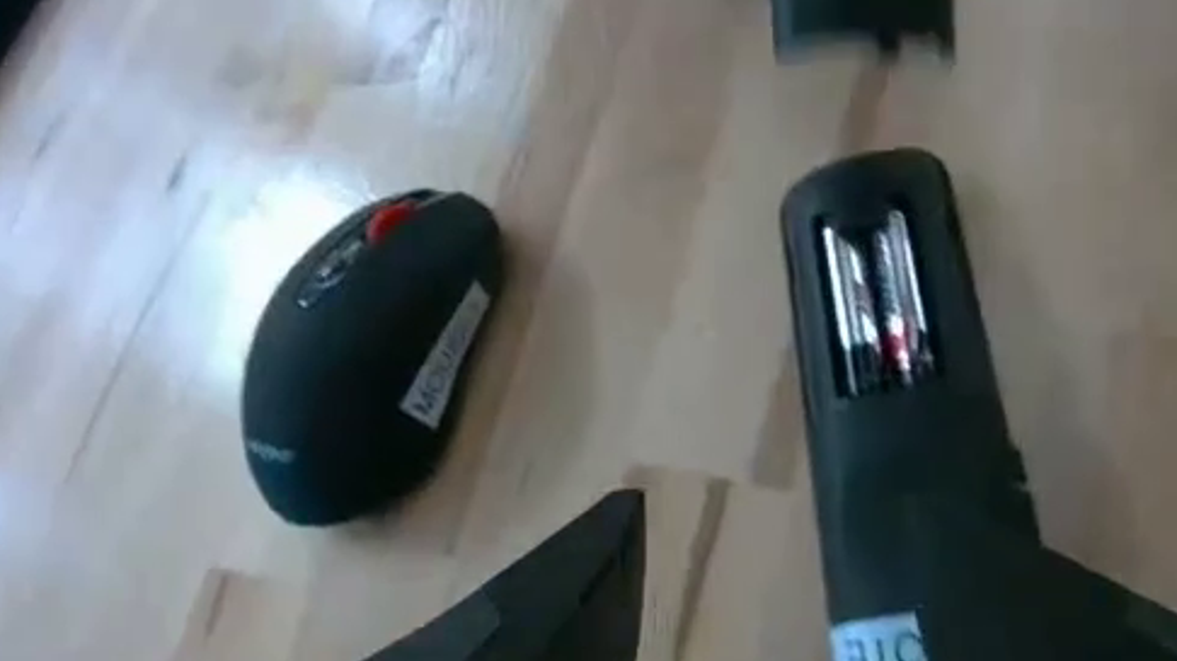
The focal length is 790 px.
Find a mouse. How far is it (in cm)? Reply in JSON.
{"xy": [369, 347], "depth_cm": 20.3}
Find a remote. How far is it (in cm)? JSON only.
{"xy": [892, 434], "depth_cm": 15.9}
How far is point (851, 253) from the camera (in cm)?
18.1
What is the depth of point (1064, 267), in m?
0.179
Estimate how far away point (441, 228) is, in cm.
21.9
